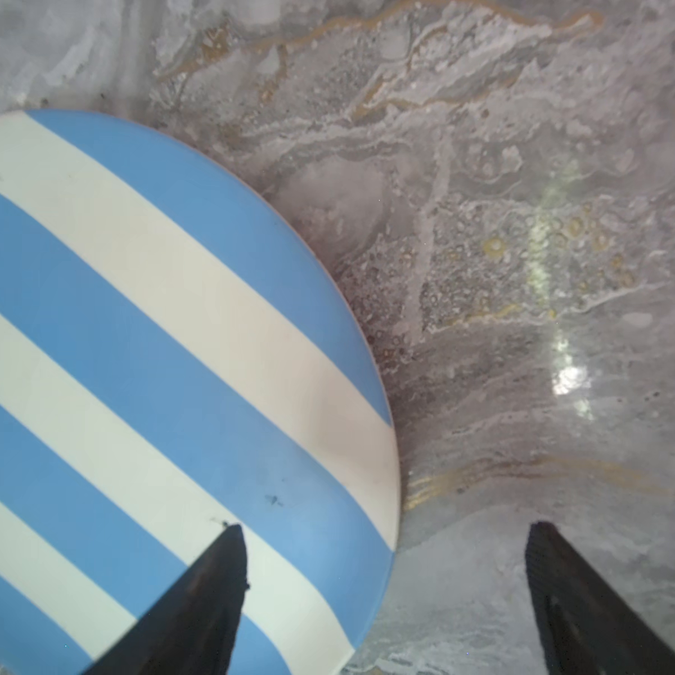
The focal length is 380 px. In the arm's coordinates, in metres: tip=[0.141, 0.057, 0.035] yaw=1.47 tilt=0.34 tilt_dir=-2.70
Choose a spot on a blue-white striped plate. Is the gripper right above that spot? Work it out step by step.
Blue-white striped plate: at (109, 376)
Where the gripper would land: (389, 506)
Offset right in the picture ≈ -0.095 m
Offset up in the picture ≈ 0.031 m
Picture right, in the arm's axes = (cos(yaw), sin(yaw)) = (cos(1.47), sin(1.47)) = (0.101, 0.995)
Picture up, in the arm's axes = (-sin(yaw), cos(yaw)) = (-0.995, 0.101)
Move = offset right × picture right + offset up × picture up = -0.095 × (0.101, 0.995) + 0.031 × (-0.995, 0.101) = (-0.040, -0.091) m
Target = tip + move = (0.141, 0.057) + (-0.040, -0.091) = (0.101, -0.034) m
Distance to move = √((-0.040)² + (-0.091)²) = 0.099 m
Lined up (within 0.02 m)? 0.099 ≥ 0.02, so no
